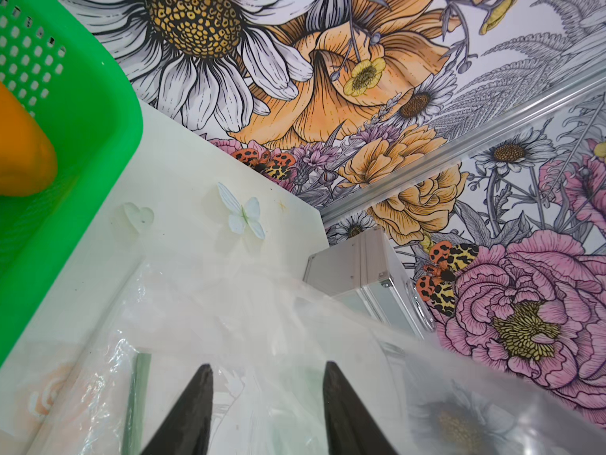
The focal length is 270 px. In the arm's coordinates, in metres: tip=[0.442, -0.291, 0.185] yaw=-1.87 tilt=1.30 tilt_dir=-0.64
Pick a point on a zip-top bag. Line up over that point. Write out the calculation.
Zip-top bag: at (196, 311)
Spot straight below the gripper: (74, 416)
Error right in the image ≈ 0.087 m
Error up in the image ≈ 0.100 m
Image right, in the arm's axes = (cos(yaw), sin(yaw)) = (cos(-1.87), sin(-1.87)) = (-0.295, -0.956)
Image up, in the arm's axes = (-sin(yaw), cos(yaw)) = (0.956, -0.295)
Move = error right × image right + error up × image up = 0.087 × (-0.295, -0.956) + 0.100 × (0.956, -0.295) = (0.070, -0.113) m
Target = tip + move = (0.442, -0.291) + (0.070, -0.113) = (0.512, -0.404) m
Distance to move = √(0.070² + (-0.113)²) = 0.133 m
Lined up already (within 0.02 m)? 0.133 ≥ 0.02, so no
